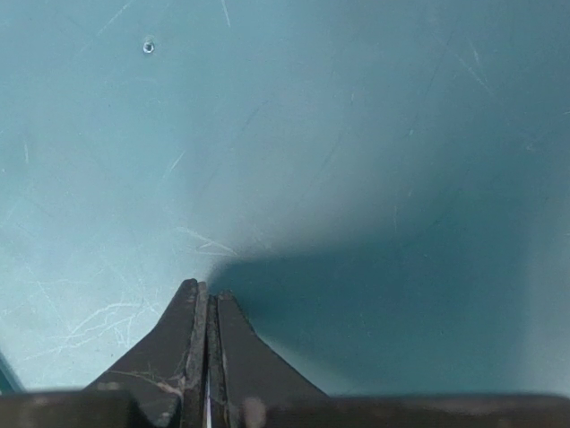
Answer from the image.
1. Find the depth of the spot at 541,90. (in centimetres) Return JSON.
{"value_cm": 13}
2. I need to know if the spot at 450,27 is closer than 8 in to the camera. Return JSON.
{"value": true}
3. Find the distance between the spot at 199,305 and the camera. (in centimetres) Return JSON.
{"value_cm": 13}
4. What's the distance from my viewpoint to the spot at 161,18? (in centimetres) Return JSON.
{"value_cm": 16}
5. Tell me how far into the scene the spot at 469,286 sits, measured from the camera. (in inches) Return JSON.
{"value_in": 6}
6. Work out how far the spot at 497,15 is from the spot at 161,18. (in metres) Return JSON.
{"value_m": 0.08}
